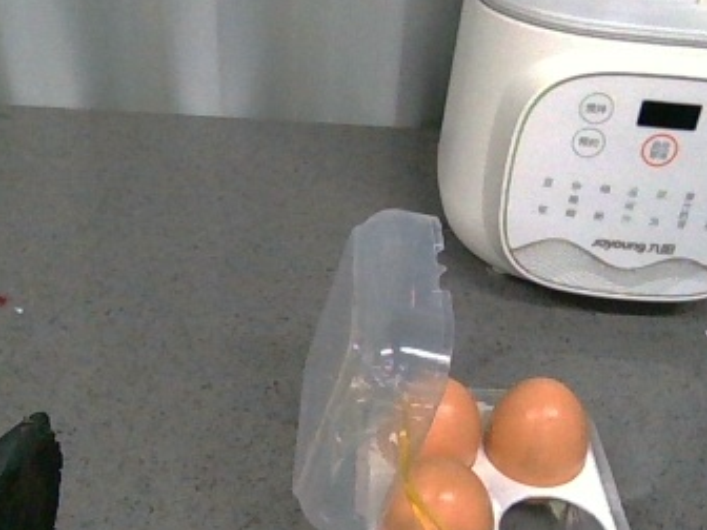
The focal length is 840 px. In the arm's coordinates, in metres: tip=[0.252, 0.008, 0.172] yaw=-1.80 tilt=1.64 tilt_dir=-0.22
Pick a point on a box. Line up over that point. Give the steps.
Box: pixel (356, 341)
Spot straight below the gripper: below the image
Offset right in the image: about 0.001 m
Offset up in the image: about 0.122 m
Image right, in the arm's axes = (cos(yaw), sin(yaw)) = (cos(-1.80), sin(-1.80)) = (-0.227, -0.974)
Image up, in the arm's axes = (-sin(yaw), cos(yaw)) = (0.974, -0.227)
Move = offset right * image right + offset up * image up = 0.001 * (-0.227, -0.974) + 0.122 * (0.974, -0.227) = (0.119, -0.029) m
Goal = tip + move = (0.252, 0.008) + (0.119, -0.029) = (0.371, -0.021) m
Length of the move = sqrt(0.119^2 + (-0.029)^2) = 0.122 m
Lined up before the move (within 0.02 m)? 0.122 >= 0.02, so no
